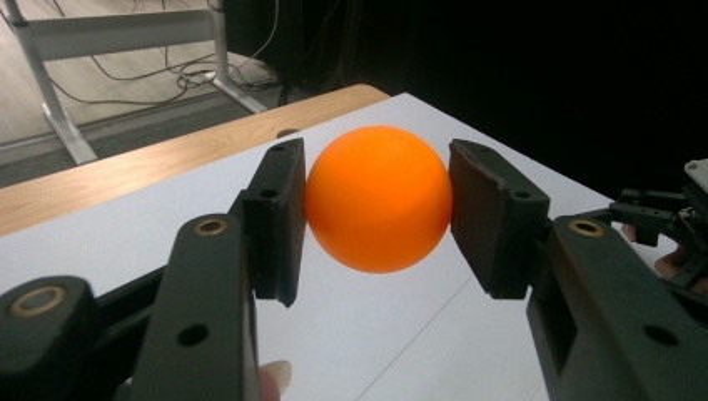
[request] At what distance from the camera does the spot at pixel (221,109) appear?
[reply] 1.9 metres
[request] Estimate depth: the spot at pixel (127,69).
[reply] 2.0 metres
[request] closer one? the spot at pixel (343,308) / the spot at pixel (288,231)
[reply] the spot at pixel (288,231)
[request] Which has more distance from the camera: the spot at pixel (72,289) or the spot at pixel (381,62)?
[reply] the spot at pixel (381,62)
